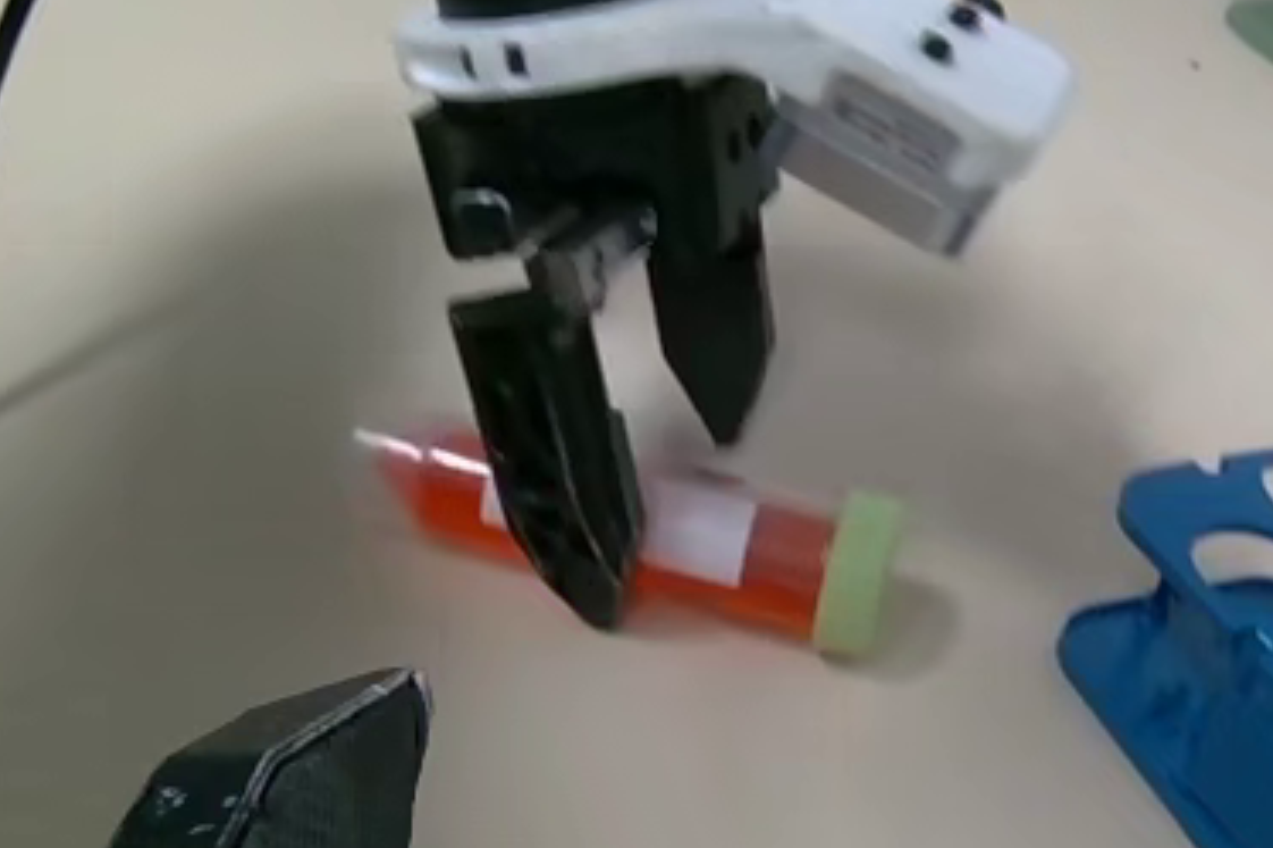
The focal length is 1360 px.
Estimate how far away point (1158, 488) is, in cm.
26.6
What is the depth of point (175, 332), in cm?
32.8
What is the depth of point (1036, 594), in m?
0.30
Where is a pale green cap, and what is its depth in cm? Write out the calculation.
Position in the image: (859, 560)
Endpoints: (839, 657), (875, 494)
Size in pixels = sqrt((875 - 839)^2 + (657 - 494)^2) = 167 px
True size ≈ 3.4 cm
Distance from the camera = focal length * true size / size in pixels = 1360 * 3.4 / 167 = 27.7 cm
